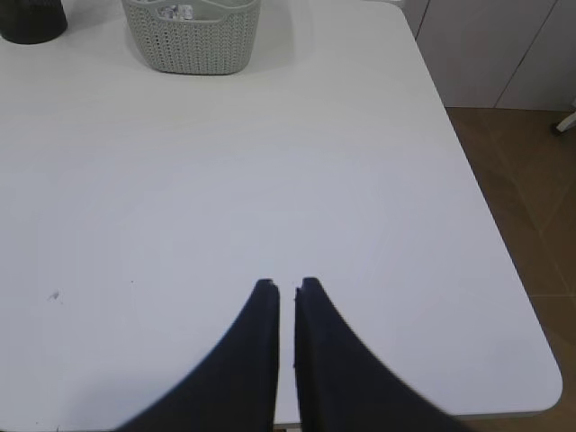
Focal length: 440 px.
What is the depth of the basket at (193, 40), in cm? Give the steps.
Physical span ≈ 13.4 cm
Opposite edges: (133, 37), (254, 37)
Span in the image = 254 - 133 = 121 px
Distance from the camera = focal length · physical span / span in the image = 440 · 13.4 / 121 = 48.7 cm
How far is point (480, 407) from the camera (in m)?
0.323
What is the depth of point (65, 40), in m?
0.548
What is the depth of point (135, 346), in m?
0.326
